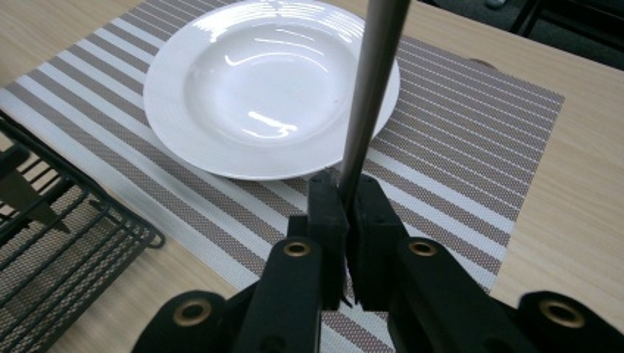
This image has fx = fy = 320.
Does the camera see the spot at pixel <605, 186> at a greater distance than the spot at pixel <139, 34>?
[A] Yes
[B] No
[B] No
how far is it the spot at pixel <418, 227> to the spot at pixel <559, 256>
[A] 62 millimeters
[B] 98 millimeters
[B] 98 millimeters
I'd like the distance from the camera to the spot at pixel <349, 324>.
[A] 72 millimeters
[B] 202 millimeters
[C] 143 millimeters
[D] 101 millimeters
[B] 202 millimeters
